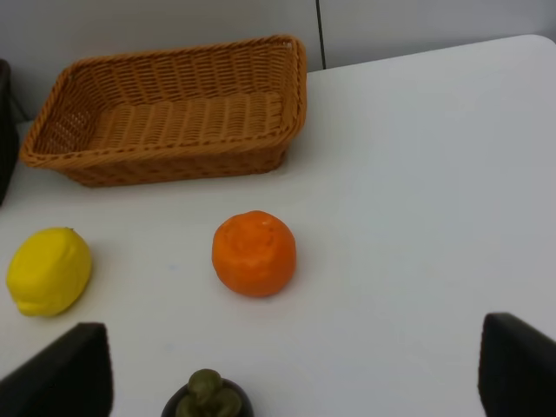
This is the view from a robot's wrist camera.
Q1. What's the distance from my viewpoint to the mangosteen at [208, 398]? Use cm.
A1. 34 cm

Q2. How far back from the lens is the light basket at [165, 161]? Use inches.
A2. 20 in

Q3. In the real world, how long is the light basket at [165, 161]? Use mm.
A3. 291 mm

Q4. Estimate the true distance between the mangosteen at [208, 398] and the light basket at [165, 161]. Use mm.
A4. 253 mm

